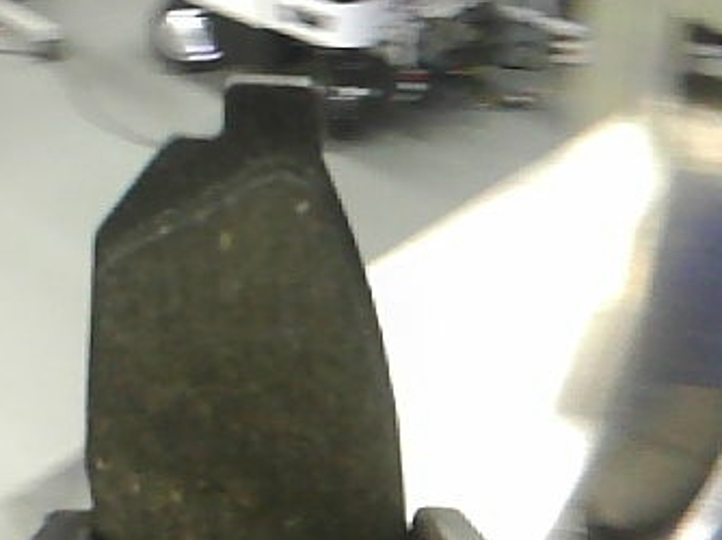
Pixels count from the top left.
In camera coordinates, the spot at pixel [669, 147] has a depth of 637mm.
A straight line from the spot at pixel [288, 314] to the spot at pixel [669, 147] would be 558mm long.
In this image, the depth of the spot at pixel [266, 379] is roughly 115mm.
Along the optical axis, the spot at pixel [718, 171] is offset behind the spot at pixel [165, 277] by 502mm.
